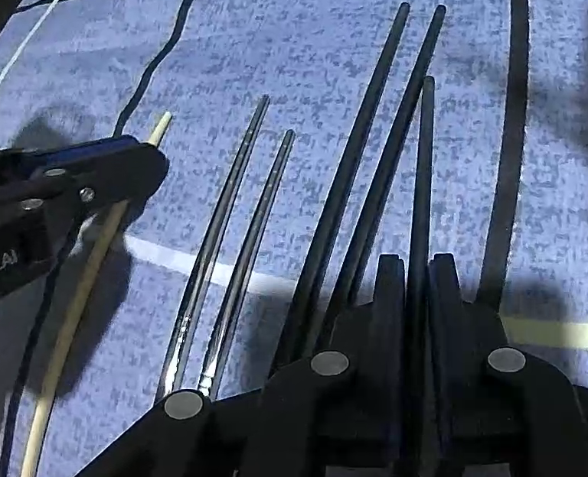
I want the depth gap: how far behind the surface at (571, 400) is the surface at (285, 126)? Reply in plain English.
It's 10.0 centimeters deeper.
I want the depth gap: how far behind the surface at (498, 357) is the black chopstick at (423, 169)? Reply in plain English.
It's 5.9 centimeters deeper.
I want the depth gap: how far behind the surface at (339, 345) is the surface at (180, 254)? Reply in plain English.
It's 7.0 centimeters deeper.
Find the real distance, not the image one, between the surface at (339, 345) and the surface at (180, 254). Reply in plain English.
approx 8.6 centimeters
